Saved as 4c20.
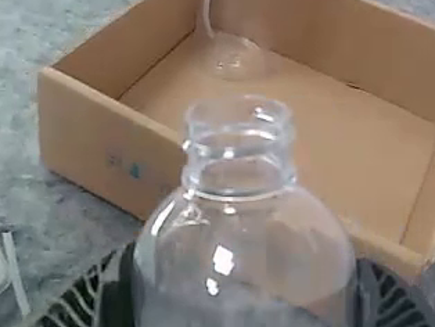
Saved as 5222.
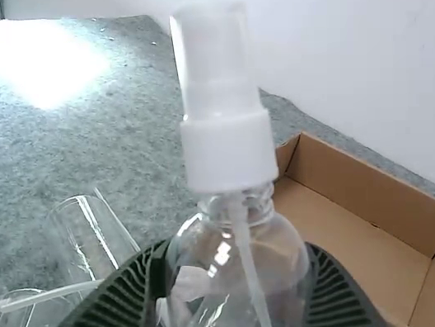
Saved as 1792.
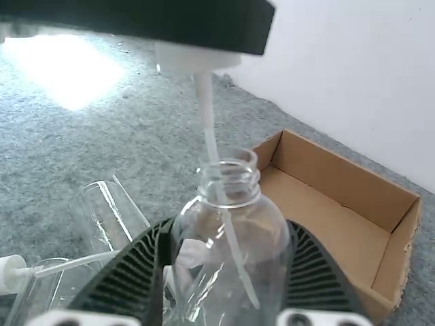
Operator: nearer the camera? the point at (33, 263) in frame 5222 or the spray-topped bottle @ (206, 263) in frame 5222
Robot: The spray-topped bottle @ (206, 263) in frame 5222.
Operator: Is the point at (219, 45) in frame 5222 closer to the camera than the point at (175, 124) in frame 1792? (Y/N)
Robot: Y.
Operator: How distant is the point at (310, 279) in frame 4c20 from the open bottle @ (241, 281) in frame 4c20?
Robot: Around 13 mm.
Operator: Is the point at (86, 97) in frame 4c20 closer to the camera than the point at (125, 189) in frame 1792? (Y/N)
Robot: Y.
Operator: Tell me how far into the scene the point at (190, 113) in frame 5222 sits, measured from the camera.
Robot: Around 94 mm.
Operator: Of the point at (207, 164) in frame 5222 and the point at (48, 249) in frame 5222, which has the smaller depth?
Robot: The point at (207, 164) in frame 5222.
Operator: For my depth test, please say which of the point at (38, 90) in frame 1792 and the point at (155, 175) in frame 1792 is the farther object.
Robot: The point at (38, 90) in frame 1792.
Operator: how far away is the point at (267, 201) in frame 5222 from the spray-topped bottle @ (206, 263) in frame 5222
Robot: Around 25 mm.
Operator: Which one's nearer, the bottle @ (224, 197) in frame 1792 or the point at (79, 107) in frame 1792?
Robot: The bottle @ (224, 197) in frame 1792.
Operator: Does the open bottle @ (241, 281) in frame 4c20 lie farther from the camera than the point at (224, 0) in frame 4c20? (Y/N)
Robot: N.
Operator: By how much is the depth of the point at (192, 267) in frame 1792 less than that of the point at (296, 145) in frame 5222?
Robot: 302 mm.
